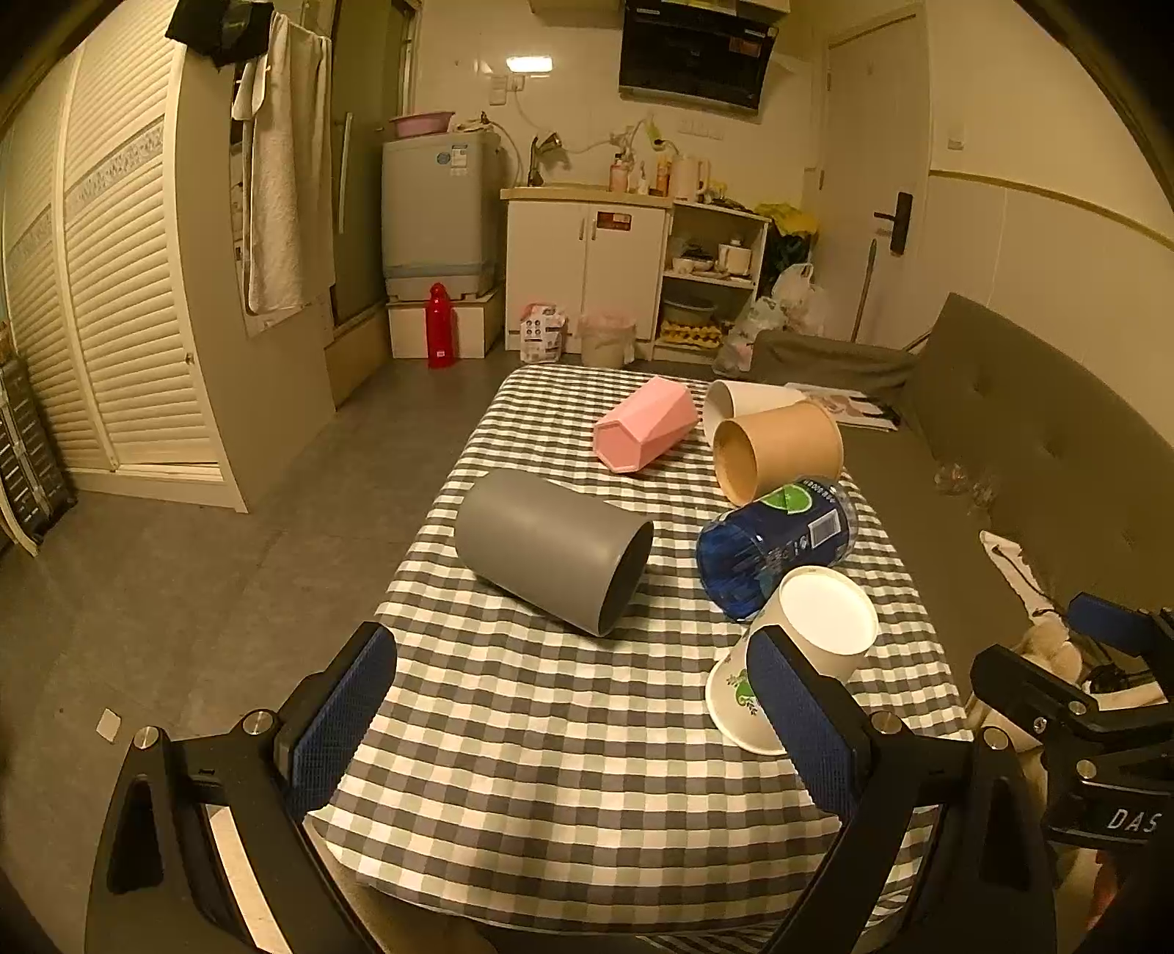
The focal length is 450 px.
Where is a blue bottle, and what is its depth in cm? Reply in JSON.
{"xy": [805, 525], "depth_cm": 24.5}
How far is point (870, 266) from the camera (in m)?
1.102
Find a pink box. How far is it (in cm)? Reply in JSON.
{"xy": [658, 415], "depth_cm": 37.7}
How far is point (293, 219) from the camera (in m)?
0.903
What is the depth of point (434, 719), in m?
0.202
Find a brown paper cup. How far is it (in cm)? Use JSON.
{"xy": [764, 452], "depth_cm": 31.6}
